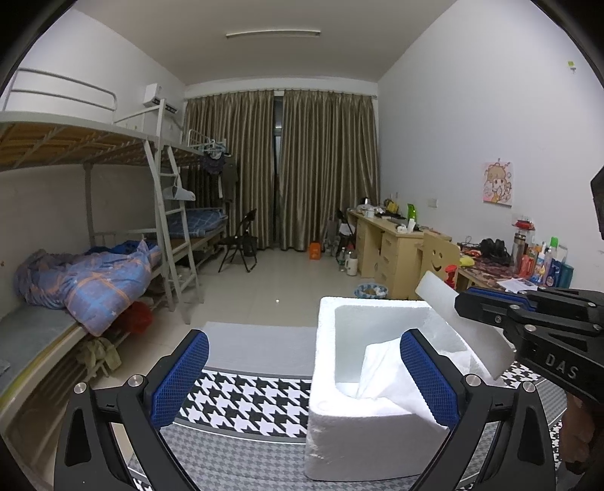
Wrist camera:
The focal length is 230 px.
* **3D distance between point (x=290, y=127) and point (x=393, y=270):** 2.82m
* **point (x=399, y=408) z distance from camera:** 0.13m
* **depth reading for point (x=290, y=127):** 3.28m
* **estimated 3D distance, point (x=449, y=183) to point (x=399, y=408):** 2.21m
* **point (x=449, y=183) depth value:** 1.74m
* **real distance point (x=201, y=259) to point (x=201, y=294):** 0.93m
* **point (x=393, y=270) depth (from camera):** 1.85m
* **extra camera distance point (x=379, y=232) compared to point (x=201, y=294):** 0.40m
